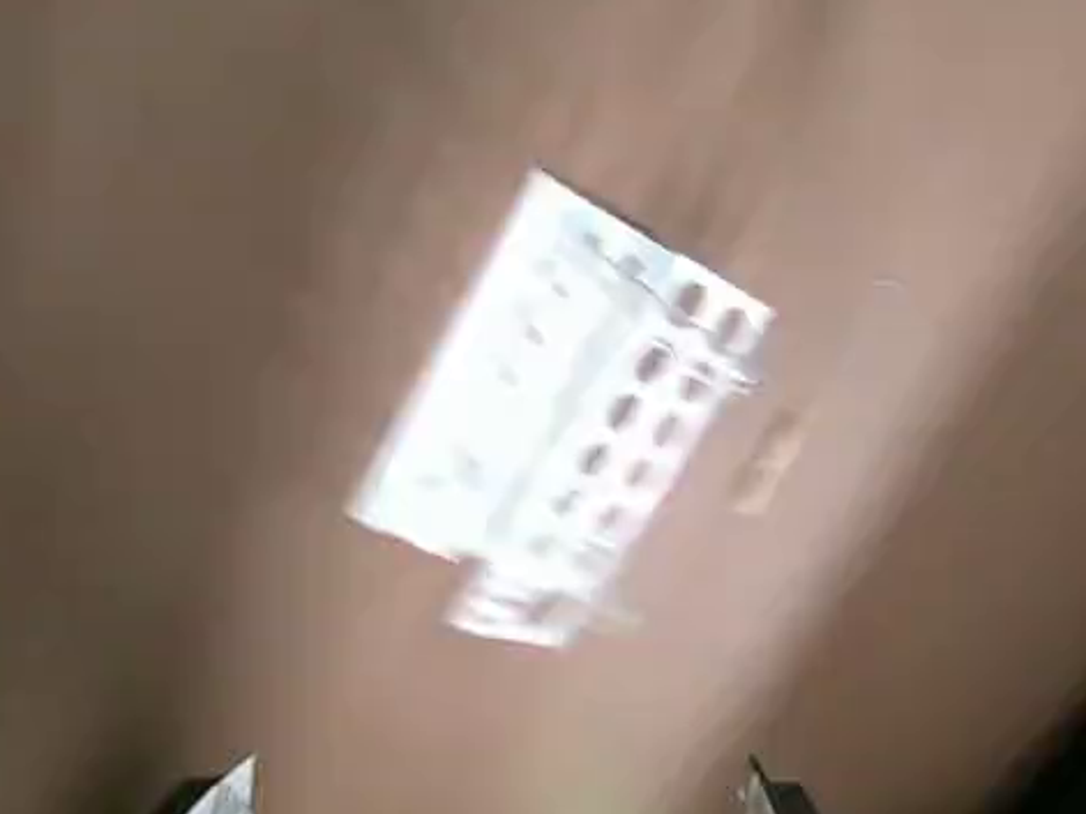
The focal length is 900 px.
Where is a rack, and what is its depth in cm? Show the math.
Location: (554, 432)
Edges: (475, 558), (662, 245)
Size in pixels = √((662 - 475)² + (558 - 245)²) = 365 px
Real size ≈ 23.8 cm
Distance from the camera = focal length × real size / size in pixels = 900 × 23.8 / 365 = 58.7 cm
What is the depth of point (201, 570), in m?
0.514
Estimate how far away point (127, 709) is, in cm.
54.8
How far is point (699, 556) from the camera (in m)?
0.742
